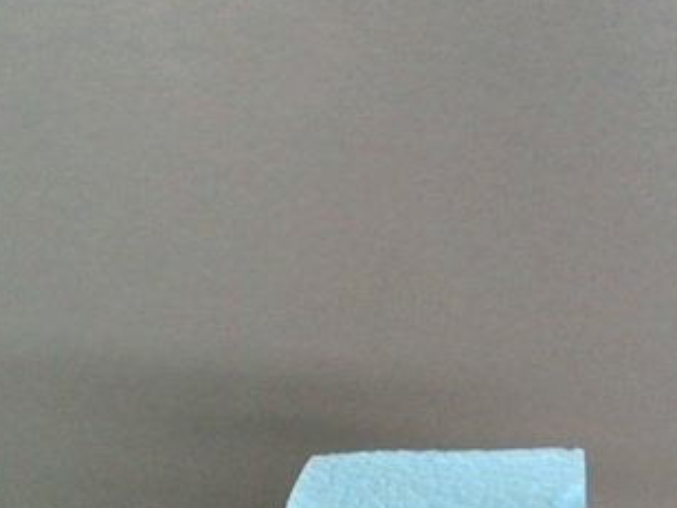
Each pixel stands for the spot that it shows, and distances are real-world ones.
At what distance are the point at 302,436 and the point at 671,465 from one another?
0.602 feet

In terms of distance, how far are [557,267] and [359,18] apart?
14.8 centimetres

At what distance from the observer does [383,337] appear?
0.417m

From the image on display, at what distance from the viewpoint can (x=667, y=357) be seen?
382 millimetres

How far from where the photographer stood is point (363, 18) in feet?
1.330

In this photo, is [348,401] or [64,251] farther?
[64,251]

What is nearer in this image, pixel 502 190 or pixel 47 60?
pixel 502 190

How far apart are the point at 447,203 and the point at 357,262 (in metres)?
0.053

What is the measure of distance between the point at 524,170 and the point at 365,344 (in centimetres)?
11.4

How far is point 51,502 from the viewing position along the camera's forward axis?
1.554ft

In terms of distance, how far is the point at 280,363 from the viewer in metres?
0.432

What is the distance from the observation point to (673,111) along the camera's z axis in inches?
14.64

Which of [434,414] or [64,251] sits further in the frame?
[64,251]

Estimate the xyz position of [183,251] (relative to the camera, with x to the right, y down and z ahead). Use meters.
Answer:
(-0.075, 0.000, 0.440)

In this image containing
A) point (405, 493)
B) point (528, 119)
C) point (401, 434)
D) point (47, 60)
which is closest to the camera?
point (405, 493)

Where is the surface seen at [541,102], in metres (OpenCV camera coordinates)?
(0.094, -0.070, 0.387)

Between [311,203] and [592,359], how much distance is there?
0.507 ft

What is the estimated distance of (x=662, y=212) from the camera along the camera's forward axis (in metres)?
0.377

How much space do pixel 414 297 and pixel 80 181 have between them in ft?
0.583

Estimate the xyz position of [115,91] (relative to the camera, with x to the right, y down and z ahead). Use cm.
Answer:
(-10.6, -7.8, 44.1)

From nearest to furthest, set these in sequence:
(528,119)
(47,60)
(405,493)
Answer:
1. (405,493)
2. (528,119)
3. (47,60)

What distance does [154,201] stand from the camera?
0.441m

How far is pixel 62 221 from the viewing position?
1.494 feet
